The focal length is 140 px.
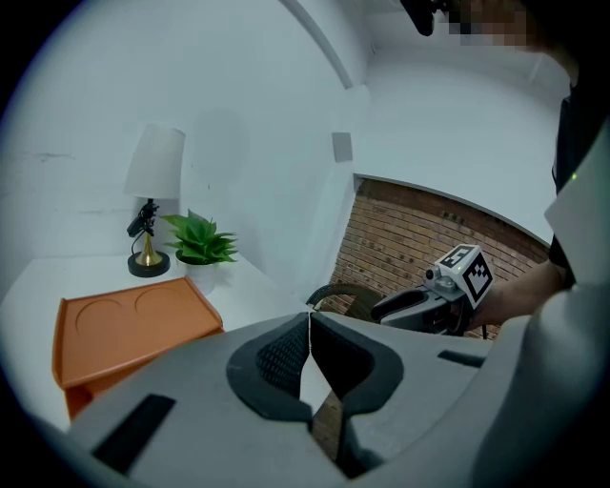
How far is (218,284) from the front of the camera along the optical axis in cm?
37.2

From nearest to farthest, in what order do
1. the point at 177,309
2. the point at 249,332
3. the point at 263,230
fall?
the point at 249,332, the point at 177,309, the point at 263,230

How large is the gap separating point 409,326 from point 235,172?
69.8 centimetres

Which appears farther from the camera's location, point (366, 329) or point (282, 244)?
point (282, 244)

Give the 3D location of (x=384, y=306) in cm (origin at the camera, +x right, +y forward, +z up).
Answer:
(13.9, 22.4, -11.3)

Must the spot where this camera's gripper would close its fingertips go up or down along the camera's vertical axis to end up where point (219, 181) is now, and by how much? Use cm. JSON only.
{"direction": "up", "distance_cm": 29.1}

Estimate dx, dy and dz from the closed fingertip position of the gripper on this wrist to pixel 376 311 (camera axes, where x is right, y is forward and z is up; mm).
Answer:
(115, 112, -66)

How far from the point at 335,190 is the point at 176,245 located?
1.06 meters

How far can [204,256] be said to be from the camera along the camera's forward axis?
270mm

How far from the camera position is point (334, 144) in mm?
972

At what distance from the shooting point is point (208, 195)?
1.542 feet

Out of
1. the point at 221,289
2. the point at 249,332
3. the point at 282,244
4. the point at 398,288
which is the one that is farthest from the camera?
the point at 398,288

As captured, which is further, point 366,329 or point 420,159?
point 420,159

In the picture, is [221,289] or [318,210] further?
[318,210]

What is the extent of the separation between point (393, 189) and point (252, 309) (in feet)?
4.12

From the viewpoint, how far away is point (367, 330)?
2.78 inches

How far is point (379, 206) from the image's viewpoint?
1.10 meters

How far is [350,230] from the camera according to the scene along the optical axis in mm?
1250

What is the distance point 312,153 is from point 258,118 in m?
0.42

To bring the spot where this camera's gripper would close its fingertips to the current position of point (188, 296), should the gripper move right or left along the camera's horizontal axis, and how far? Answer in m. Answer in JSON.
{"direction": "left", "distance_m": 0.219}

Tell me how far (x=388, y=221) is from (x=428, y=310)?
1078 millimetres

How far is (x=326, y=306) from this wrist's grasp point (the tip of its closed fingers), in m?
1.43

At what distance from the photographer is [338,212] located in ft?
3.54

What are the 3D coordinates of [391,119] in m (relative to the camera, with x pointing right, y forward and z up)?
(0.674, 0.831, 0.977)

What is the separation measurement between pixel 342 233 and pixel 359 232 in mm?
150

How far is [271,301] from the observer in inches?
15.09

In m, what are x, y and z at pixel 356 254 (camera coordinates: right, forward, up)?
(0.446, 1.220, -0.100)
